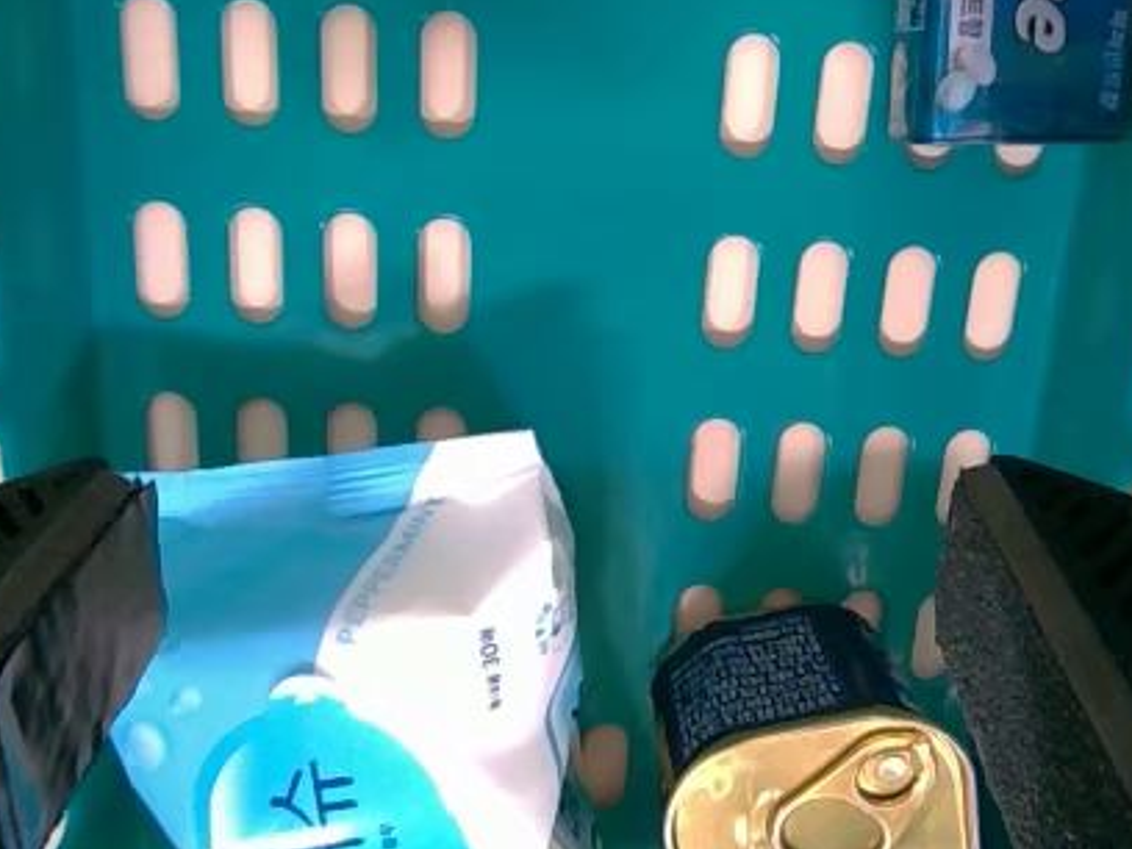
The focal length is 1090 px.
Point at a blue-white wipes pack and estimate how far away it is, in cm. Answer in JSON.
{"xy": [342, 736], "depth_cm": 17.5}
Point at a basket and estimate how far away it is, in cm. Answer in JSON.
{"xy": [170, 134], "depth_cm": 19.9}
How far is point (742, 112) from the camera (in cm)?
20.4
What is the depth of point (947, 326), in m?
0.219
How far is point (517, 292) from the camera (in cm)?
21.2
